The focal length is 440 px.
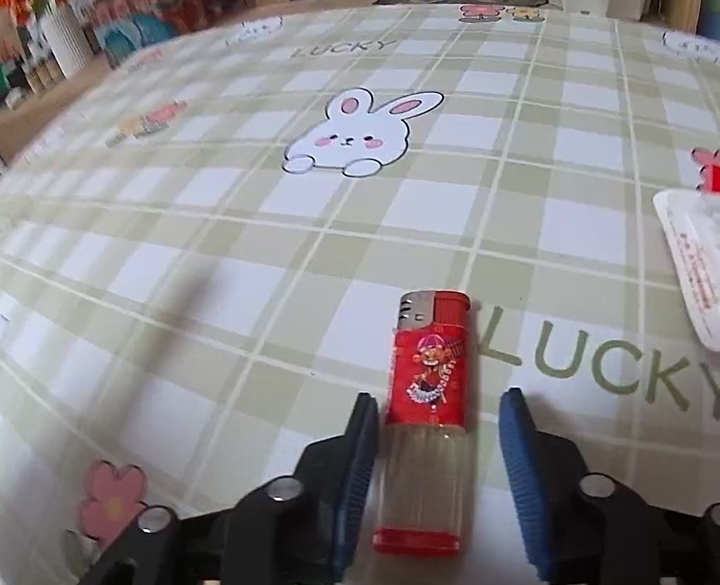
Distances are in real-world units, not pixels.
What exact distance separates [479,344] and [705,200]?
0.099 metres

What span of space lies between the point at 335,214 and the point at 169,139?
18.8cm

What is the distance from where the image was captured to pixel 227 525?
69 millimetres

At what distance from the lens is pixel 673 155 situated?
178 millimetres

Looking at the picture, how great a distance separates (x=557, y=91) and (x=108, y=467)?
0.997 ft

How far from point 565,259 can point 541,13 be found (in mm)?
315

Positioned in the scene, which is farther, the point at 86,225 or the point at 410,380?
the point at 86,225

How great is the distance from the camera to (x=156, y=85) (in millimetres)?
407

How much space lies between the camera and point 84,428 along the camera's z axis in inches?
6.20

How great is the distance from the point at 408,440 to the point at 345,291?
2.66 inches

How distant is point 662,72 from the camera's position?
0.769ft

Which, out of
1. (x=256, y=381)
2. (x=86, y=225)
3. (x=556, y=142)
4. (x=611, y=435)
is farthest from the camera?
(x=86, y=225)

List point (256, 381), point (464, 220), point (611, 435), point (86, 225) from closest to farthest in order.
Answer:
point (611, 435) → point (256, 381) → point (464, 220) → point (86, 225)

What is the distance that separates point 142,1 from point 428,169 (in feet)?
2.209

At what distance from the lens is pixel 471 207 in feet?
0.594

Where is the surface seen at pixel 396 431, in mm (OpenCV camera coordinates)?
(10, 39, 121)

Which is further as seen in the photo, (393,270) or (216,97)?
(216,97)

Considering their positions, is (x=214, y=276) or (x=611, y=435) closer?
(x=611, y=435)

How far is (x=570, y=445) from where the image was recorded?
0.088m

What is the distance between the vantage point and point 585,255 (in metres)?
0.153

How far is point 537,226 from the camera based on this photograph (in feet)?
0.547

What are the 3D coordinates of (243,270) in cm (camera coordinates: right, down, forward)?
(-5.1, -1.0, 18.8)

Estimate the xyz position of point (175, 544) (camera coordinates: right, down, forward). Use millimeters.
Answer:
(-36, 45, 66)
